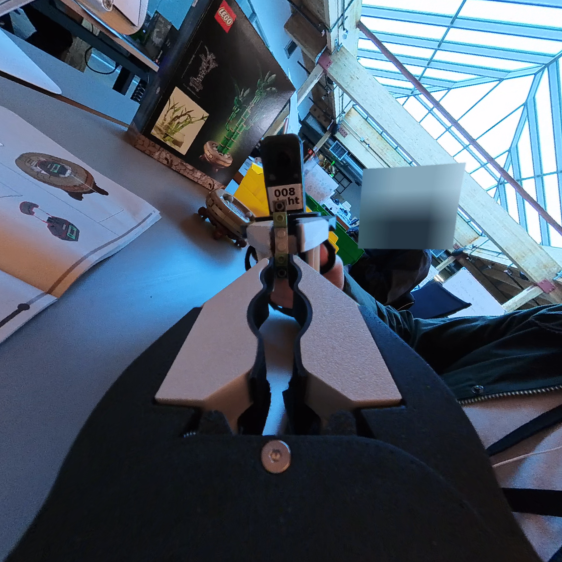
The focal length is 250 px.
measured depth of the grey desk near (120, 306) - 19.3 cm
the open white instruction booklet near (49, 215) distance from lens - 18.9 cm
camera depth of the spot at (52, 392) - 13.0 cm
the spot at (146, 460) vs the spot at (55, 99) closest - the spot at (146, 460)
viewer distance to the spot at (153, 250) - 27.0 cm
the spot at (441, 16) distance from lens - 452.5 cm
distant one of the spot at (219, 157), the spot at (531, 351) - the spot at (219, 157)
